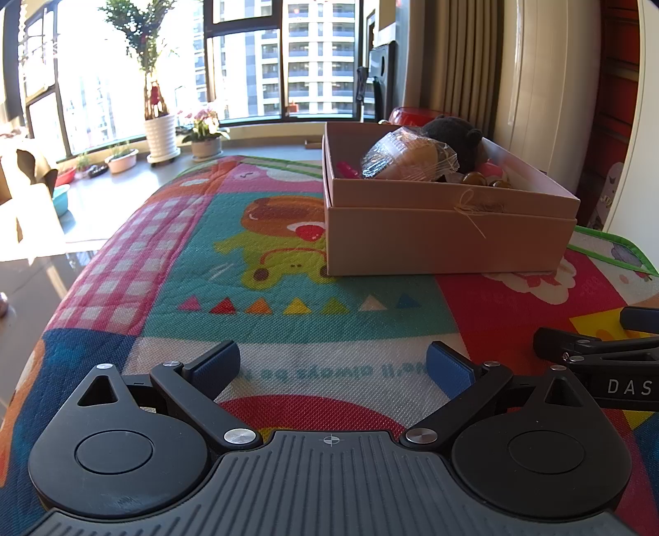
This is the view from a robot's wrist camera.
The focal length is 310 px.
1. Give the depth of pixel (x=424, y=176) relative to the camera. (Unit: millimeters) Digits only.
203
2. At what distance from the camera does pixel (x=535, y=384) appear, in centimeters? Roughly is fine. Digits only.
8
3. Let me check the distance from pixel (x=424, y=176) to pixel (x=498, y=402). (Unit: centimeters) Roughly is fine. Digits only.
17
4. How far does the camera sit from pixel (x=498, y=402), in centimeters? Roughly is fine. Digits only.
8
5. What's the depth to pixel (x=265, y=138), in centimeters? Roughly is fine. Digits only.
277
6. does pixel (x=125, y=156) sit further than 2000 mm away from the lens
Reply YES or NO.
YES
